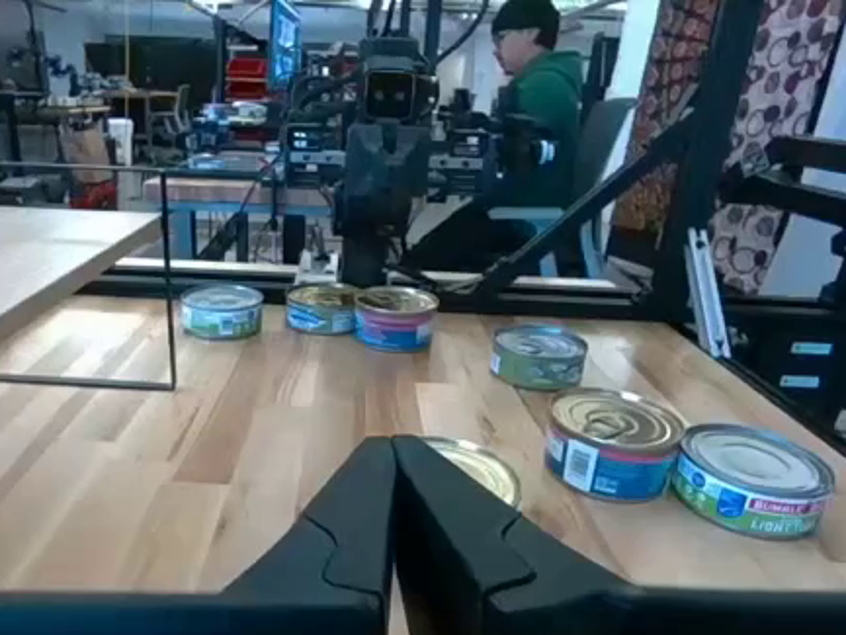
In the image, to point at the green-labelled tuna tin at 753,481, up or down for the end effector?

down

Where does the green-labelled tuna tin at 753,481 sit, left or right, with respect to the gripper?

right

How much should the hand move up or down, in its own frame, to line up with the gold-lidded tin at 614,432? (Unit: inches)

down 5.1in

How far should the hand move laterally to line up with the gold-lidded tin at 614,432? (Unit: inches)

right 6.6in

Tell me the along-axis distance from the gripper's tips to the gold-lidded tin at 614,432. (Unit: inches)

10.6in

